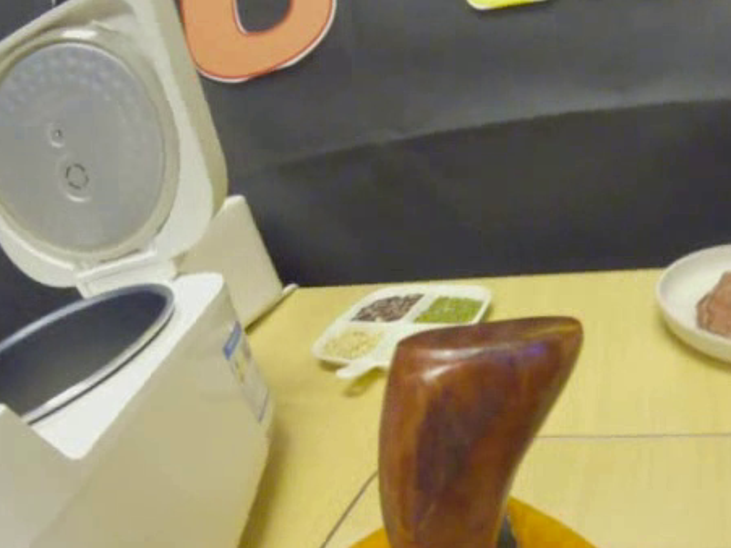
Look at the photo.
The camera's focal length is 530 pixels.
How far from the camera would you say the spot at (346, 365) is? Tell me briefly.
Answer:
Depth: 48.4cm.
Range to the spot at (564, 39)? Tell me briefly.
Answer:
Somewhere near 55.1cm.
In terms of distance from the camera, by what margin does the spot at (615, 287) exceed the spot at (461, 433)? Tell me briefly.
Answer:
The gap is 43.3cm.
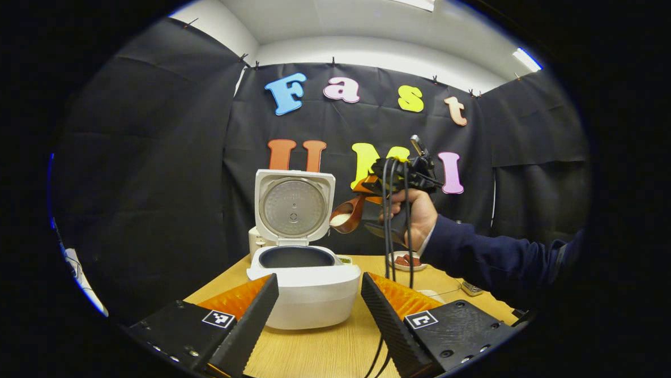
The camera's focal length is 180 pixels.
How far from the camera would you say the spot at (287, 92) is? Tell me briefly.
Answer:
Depth: 93.1cm.
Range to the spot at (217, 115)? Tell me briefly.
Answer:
Somewhere near 77.5cm.
